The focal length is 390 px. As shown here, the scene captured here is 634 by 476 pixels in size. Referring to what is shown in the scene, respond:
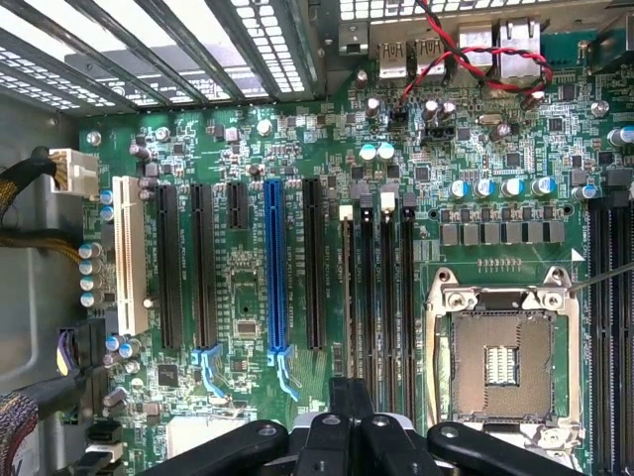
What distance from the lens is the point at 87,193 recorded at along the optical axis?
21.5 cm

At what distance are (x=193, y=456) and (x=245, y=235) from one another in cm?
14.4

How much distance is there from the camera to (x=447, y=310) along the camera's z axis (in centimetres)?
20.0

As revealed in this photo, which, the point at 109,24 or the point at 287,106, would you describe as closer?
the point at 109,24

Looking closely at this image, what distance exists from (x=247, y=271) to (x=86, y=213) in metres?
0.101

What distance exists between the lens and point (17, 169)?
16.4 centimetres

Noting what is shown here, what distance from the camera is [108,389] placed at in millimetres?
225

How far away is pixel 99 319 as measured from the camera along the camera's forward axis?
0.222m

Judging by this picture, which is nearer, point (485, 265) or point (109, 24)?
point (109, 24)

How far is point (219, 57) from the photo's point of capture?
0.161 metres

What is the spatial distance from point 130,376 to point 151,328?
32 millimetres

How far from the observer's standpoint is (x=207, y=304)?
0.210m

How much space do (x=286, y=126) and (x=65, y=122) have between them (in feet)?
0.418

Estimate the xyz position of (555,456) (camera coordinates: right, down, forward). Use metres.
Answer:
(0.121, 0.108, 0.195)

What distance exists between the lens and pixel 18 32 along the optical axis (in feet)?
0.439

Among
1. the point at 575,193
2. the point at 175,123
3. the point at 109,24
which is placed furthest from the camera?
the point at 175,123

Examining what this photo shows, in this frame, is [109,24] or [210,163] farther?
[210,163]

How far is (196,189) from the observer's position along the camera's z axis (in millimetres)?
208

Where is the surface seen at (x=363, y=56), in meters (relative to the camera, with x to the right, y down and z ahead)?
(0.023, -0.093, 0.194)

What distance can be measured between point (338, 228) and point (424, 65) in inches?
3.55

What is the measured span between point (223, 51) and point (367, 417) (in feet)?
0.466

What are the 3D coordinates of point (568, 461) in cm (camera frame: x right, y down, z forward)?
(12.3, 10.7, 18.9)

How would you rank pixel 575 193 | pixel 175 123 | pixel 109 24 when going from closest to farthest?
pixel 109 24 → pixel 575 193 → pixel 175 123
